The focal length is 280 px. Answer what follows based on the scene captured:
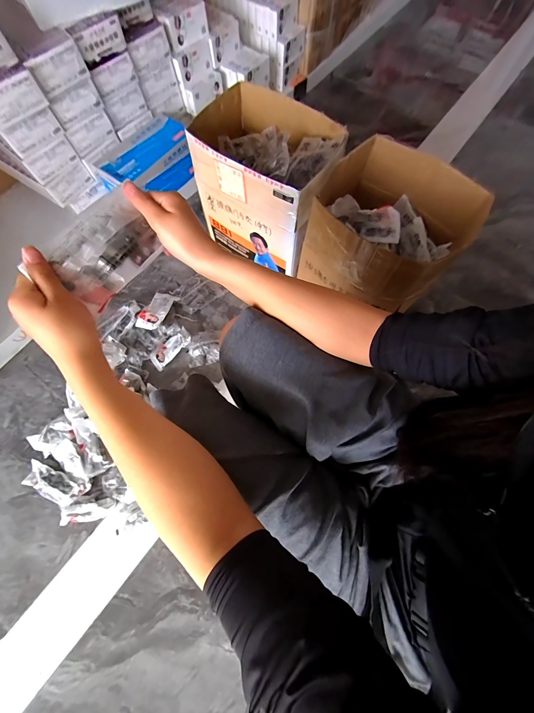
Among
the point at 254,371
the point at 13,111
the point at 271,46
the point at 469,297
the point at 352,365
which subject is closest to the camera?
the point at 254,371

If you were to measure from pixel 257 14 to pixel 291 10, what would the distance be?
0.402ft

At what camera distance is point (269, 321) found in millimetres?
333

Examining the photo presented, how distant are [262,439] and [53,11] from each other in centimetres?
107.3

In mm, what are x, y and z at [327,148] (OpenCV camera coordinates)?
(129, -442, 595)

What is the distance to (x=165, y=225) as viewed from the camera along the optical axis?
30.3 centimetres

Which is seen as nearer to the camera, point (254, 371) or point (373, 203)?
point (254, 371)

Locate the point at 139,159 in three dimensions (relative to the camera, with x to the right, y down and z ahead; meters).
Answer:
(-0.382, -0.589, 0.837)

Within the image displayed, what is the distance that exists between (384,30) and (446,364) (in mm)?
2256

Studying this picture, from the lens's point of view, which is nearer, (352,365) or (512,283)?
(352,365)

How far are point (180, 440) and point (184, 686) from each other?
655 millimetres

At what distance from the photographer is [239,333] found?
327 mm

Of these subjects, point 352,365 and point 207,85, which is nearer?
point 352,365

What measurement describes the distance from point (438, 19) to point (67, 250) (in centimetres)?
271.8

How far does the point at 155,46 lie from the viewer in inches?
32.00

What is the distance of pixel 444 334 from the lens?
252 millimetres

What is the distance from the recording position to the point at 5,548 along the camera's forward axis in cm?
66.0

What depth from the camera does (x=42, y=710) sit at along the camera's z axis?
0.565 metres

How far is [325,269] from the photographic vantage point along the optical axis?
63.9 cm

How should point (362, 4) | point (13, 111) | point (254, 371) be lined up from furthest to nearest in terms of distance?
point (362, 4) → point (13, 111) → point (254, 371)

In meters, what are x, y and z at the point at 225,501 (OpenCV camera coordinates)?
(-0.037, 0.129, 0.249)

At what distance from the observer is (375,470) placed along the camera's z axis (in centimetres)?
39.2

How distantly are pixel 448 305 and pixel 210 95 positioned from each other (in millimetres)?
1041
